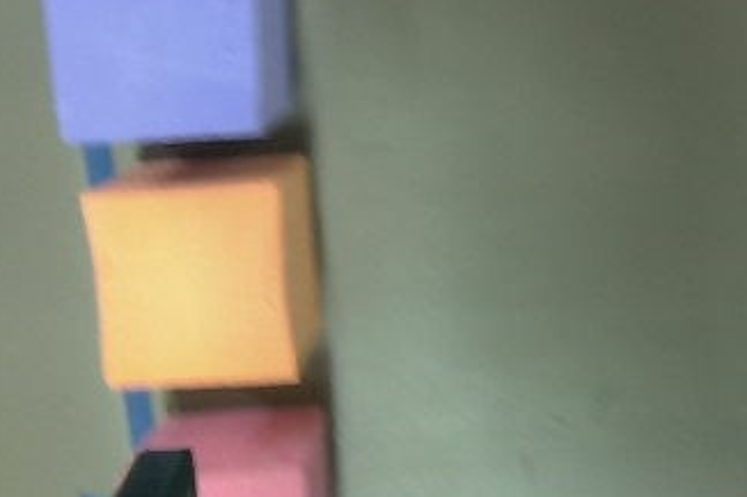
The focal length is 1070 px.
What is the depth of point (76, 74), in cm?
30.9
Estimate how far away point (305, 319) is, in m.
0.359
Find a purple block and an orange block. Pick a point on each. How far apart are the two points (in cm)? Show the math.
Purple block: at (166, 14), depth ≈ 30.5 cm
Orange block: at (202, 243), depth ≈ 32.3 cm
Gap in the image plane ≈ 6.6 cm
Depth gap = 32.3 - 30.5 = 1.8 cm
Straight-line distance = √(gap in the image plane² + depth gap²) = √(6.6² + 1.8²) = 6.8 cm
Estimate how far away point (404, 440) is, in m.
0.398
